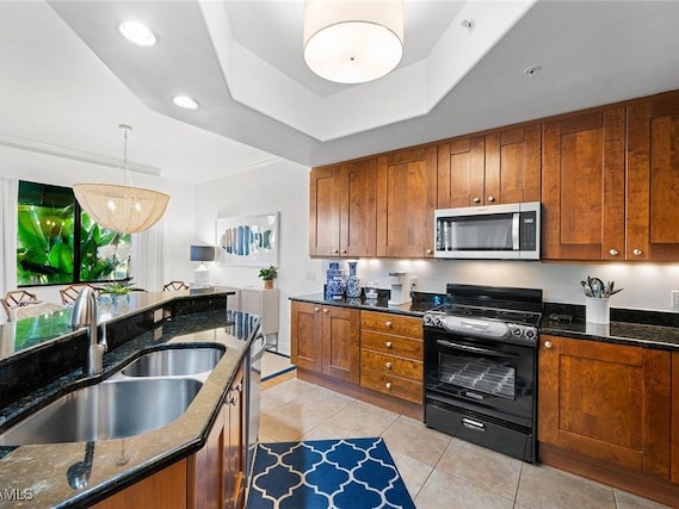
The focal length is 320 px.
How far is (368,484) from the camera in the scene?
1973mm

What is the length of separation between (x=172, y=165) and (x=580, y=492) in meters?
5.98

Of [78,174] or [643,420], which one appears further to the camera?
[78,174]

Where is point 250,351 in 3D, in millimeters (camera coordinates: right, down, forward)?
(-526, 566, 1872)

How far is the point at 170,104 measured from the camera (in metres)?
2.17

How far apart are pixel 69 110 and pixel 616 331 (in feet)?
16.4

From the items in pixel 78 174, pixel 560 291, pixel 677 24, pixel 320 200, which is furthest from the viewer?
pixel 78 174

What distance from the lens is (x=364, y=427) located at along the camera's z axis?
2.64m

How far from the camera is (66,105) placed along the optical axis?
3084 millimetres

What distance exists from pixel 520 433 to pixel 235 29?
128 inches

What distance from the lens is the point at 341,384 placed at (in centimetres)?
325

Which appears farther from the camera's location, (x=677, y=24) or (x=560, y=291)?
(x=560, y=291)

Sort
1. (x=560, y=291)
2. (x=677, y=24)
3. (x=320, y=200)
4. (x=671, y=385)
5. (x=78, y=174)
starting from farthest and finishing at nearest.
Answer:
(x=78, y=174)
(x=320, y=200)
(x=560, y=291)
(x=671, y=385)
(x=677, y=24)

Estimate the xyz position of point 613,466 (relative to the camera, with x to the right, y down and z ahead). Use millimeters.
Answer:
(1663, 1290, 1988)

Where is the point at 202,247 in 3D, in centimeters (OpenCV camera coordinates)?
(-229, -12, 530)

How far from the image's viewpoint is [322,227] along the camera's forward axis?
3702 millimetres

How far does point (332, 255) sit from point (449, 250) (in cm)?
133

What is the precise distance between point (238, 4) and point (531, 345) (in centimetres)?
276

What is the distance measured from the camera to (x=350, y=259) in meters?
3.77

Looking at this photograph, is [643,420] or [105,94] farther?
[105,94]

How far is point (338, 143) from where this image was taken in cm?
297

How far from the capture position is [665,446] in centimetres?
182

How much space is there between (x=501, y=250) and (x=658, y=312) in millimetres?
1066
